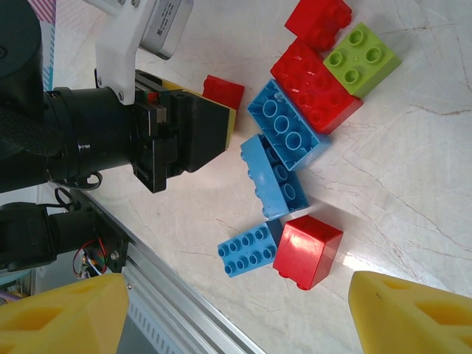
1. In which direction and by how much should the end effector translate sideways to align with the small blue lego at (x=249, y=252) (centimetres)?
1.2 centimetres right
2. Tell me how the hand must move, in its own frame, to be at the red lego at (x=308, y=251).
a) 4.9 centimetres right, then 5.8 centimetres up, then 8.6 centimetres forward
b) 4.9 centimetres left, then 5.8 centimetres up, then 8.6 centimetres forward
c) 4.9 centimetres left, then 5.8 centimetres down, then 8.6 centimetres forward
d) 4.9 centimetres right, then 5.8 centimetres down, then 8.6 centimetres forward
d)
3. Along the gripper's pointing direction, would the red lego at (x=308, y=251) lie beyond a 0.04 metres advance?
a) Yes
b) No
a)
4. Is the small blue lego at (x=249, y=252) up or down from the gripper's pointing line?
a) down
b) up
a)
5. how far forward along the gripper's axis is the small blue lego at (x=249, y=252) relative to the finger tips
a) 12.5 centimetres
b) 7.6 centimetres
a)
